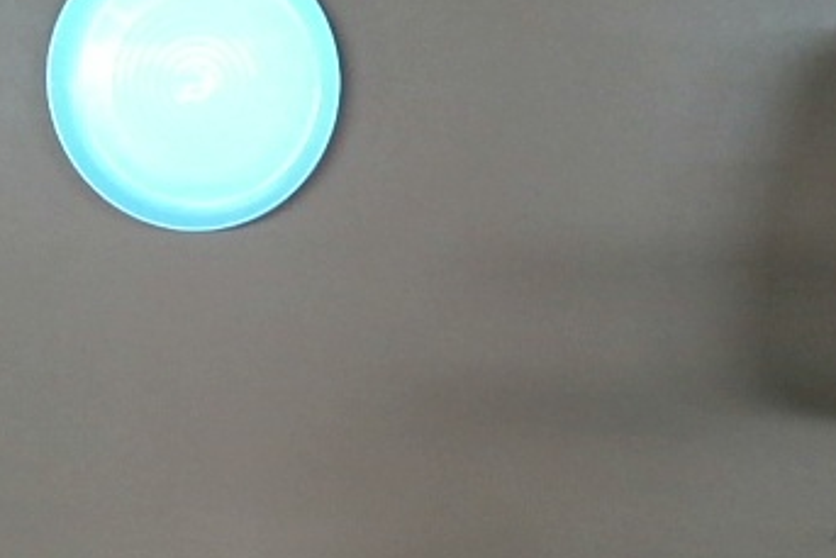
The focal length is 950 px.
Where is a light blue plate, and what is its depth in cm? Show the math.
Pixel: (193, 81)
Endpoints: (47, 80), (340, 80)
Span in pixels = 340 - 47 = 293 px
Actual span ≈ 18.5 cm
Depth = focal length · actual span / span in pixels = 950 · 18.5 / 293 = 60.0 cm
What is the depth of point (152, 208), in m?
0.615
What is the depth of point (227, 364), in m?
0.644
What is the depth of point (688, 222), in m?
0.622
